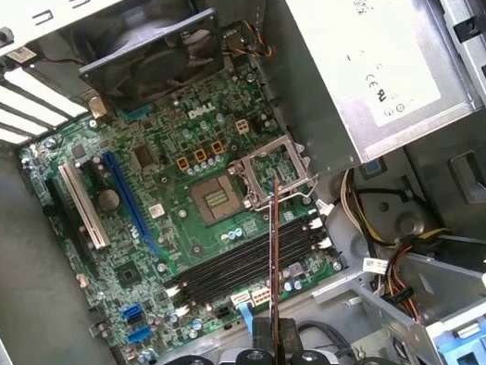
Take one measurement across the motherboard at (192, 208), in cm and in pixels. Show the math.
Actual size ≈ 25.1 cm
Edges: (68, 260), (308, 161)
Size in the image = √((308 - 68)² + (260 - 161)²) = 260 px
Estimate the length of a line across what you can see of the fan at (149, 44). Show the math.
Actual size ≈ 8.8 cm
Edges: (80, 76), (215, 16)
Size in the image = √((215 - 80)² + (76 - 16)²) = 148 px
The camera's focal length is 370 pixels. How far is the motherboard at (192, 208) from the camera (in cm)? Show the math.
Distance from the camera = focal length · actual size / size in the image = 370 · 25.1 / 260 = 35.7 cm
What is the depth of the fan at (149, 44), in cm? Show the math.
Distance from the camera = focal length · actual size / size in the image = 370 · 8.8 / 148 = 22.0 cm
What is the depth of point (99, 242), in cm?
34.6
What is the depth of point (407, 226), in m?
0.370
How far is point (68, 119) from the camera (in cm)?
35.1
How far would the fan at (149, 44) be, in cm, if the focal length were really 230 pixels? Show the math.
Distance from the camera = focal length · actual size / size in the image = 230 · 8.8 / 148 = 13.7 cm
